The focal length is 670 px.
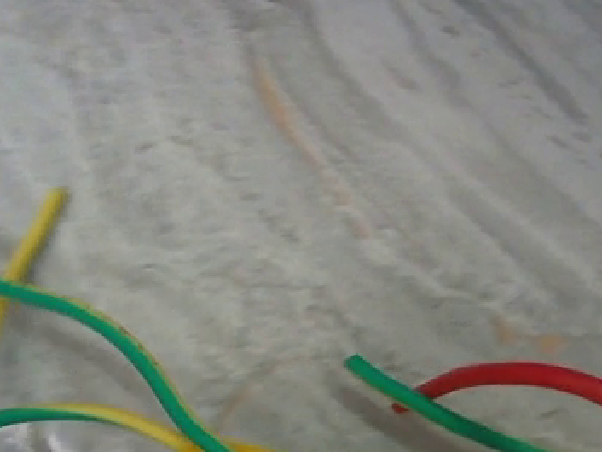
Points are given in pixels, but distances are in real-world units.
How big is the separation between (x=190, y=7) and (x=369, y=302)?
65mm

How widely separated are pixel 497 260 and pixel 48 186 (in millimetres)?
83

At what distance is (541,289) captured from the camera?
111mm

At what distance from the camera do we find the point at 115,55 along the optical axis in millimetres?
130

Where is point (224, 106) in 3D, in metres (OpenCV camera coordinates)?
(-0.014, -0.022, 0.125)

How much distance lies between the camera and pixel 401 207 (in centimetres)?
11.7

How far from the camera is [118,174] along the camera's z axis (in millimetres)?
126

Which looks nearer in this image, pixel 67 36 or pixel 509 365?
pixel 509 365

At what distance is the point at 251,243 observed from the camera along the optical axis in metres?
0.120

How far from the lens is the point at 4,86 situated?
0.434ft

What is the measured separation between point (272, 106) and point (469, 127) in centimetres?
3.6

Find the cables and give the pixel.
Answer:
(4, 306)

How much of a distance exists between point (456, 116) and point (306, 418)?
59mm

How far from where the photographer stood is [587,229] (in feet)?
0.365

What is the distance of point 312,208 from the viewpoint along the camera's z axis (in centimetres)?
11.9

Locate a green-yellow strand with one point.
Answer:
(140, 353)

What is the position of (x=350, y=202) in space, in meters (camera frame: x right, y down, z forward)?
(0.009, -0.004, 0.118)
